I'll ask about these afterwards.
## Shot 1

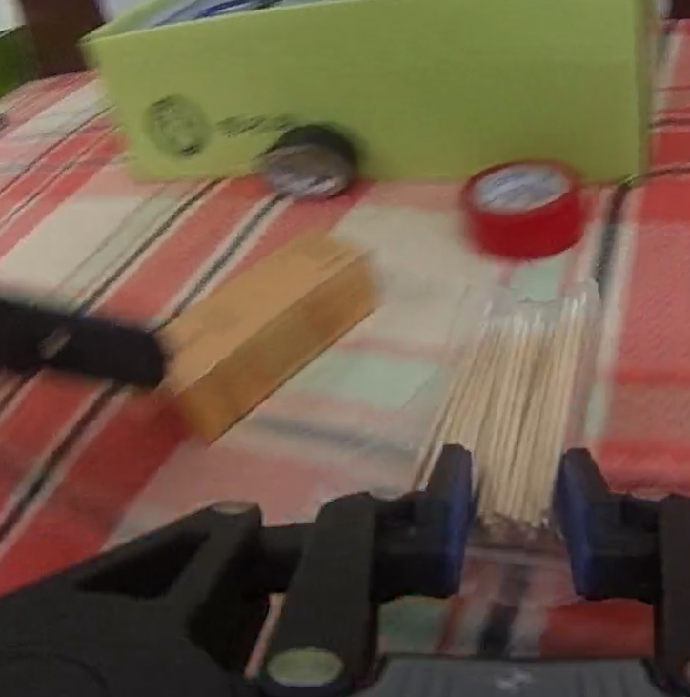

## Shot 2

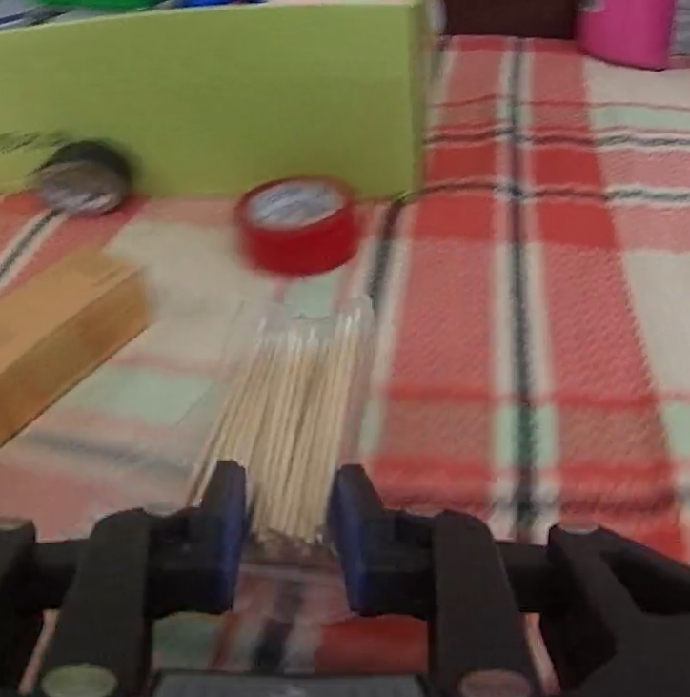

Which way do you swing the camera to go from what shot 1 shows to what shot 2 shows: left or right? right
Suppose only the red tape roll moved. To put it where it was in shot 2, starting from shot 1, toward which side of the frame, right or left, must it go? left
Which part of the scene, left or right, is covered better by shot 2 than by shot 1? right
